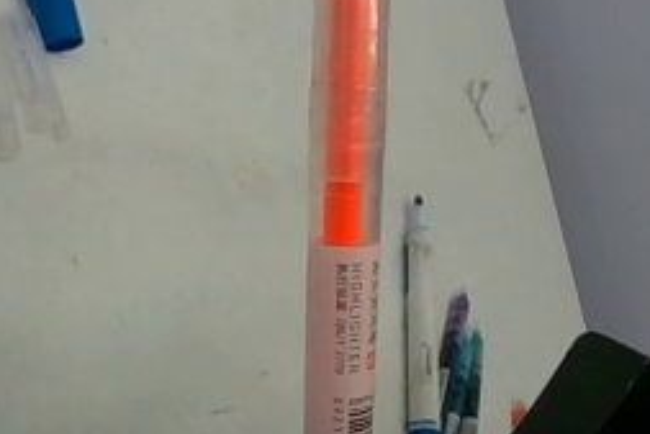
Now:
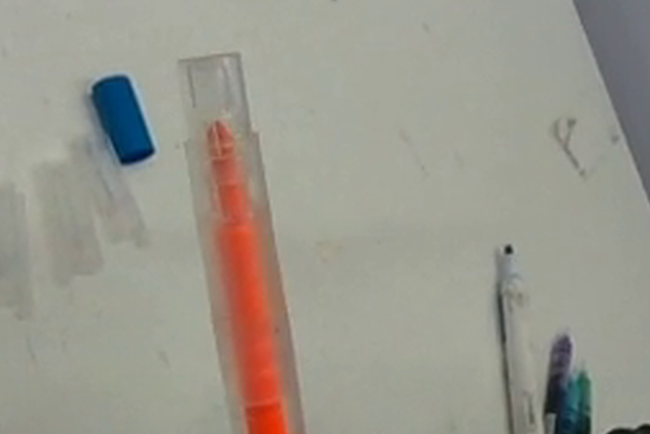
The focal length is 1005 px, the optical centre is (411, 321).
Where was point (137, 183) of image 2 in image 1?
[61, 73]
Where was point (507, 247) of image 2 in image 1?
[417, 198]
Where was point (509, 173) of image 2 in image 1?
[424, 125]
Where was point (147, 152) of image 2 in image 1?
[75, 42]
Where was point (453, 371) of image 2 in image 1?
hidden
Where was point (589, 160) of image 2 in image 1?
[498, 125]
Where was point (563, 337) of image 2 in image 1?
[462, 295]
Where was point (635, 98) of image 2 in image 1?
[544, 72]
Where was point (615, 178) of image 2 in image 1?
[519, 147]
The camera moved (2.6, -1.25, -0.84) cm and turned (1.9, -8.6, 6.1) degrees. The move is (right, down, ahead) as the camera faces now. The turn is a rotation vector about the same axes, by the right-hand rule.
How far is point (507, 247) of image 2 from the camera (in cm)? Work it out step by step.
Same point in image 1: (417, 198)
Lens distortion: small
Corrected for the turn = (417, 198) rotated by (-1.9, 8.6, -6.1) degrees = (557, 222)
Shift in x = 557 - 507 = 50 px
Pixels from centre = 557 - 411 = 146 px
Depth = (focal length · move right - pixels from centre · move ahead) / shift = (1005 · 2.6 - 146 · (-0.84)) / 50 = (2613 - (-122.64)) / 50 = 2735.64 / 50 = 54.7 cm
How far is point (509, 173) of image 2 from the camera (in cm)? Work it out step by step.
Same point in image 1: (424, 125)
Lens distortion: small
Corrected for the turn = (424, 125) rotated by (-1.9, 8.6, -6.1) degrees = (556, 149)
Shift in x = 556 - 509 = 47 px
Pixels from centre = 556 - 411 = 145 px
Depth = (focal length · move right - pixels from centre · move ahead) / shift = (1005 · 2.6 - 145 · (-0.84)) / 47 = (2613 - (-121.8)) / 47 = 2734.8 / 47 = 58.2 cm
